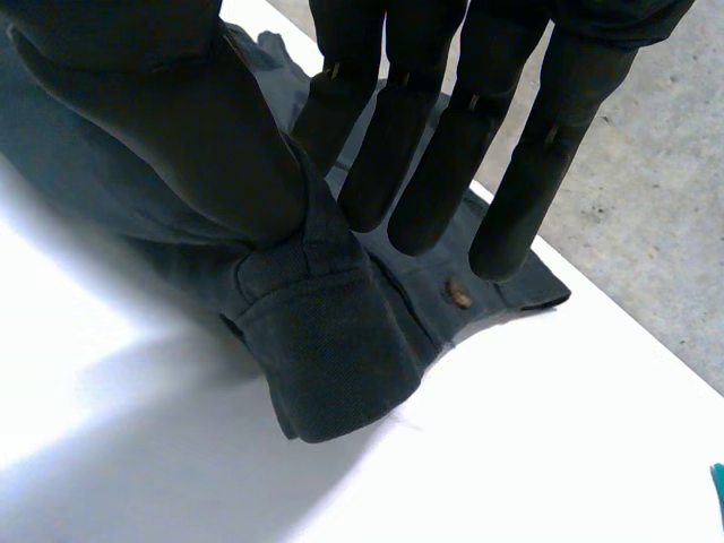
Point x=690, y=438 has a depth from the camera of 14.8 inches.
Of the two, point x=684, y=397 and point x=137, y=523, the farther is point x=684, y=397.
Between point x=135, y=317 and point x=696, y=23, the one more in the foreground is point x=135, y=317.
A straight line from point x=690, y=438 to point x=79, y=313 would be 18.1 inches long.
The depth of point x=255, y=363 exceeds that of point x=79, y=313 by 1.0 inches.
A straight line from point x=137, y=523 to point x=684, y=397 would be 20.7 inches long.
